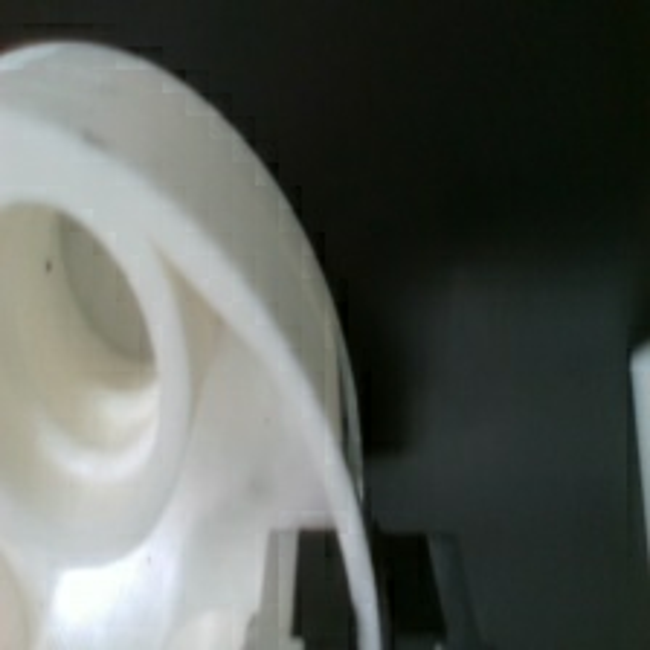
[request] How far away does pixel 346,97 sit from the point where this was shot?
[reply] Roughly 7.7 centimeters.
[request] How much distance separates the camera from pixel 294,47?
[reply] Roughly 7.5 centimeters.
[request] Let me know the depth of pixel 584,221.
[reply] Roughly 8.3 centimeters.
